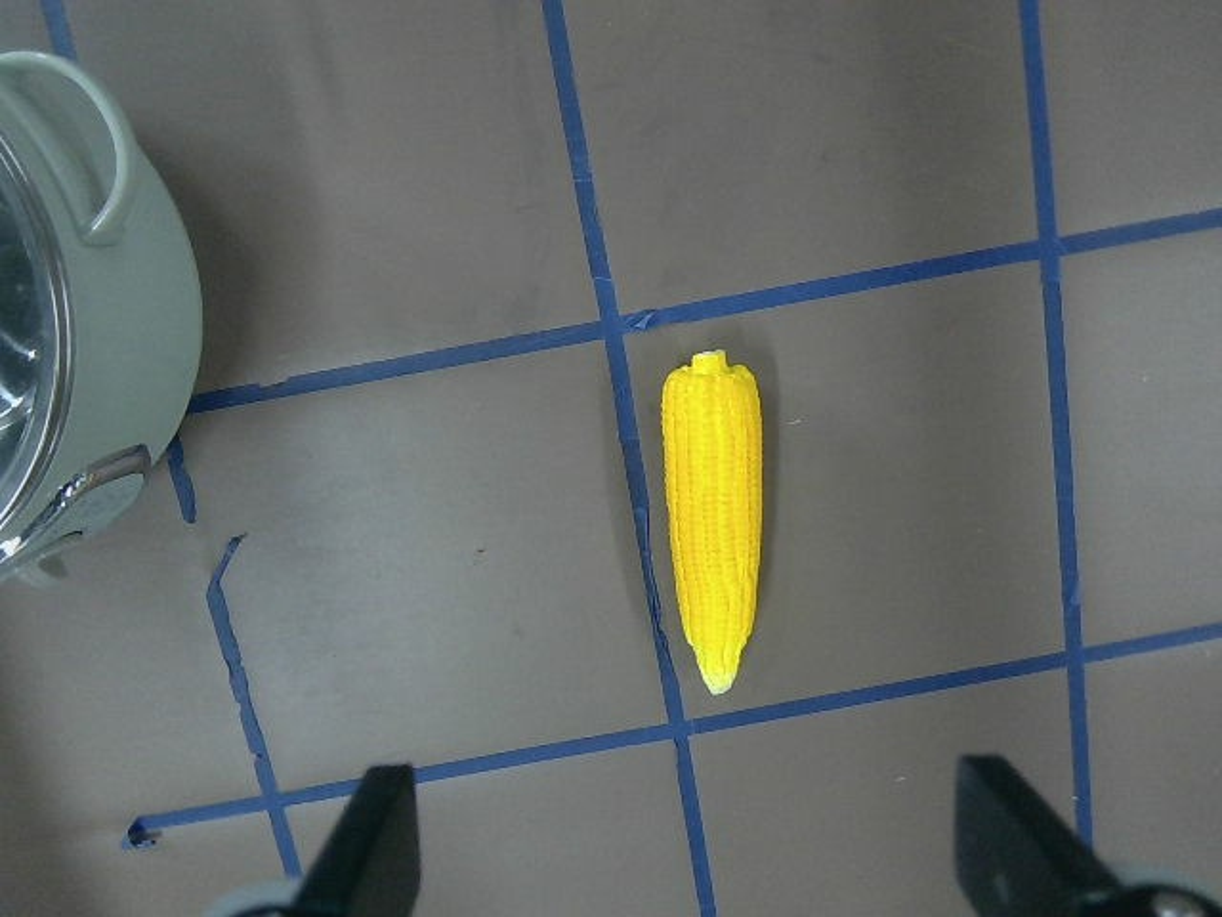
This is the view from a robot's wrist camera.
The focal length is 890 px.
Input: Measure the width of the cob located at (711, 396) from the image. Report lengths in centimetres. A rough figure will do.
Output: It measures about 5 cm.
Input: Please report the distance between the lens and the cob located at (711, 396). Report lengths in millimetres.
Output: Its depth is about 442 mm.
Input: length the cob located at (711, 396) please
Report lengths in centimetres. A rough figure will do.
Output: around 19 cm
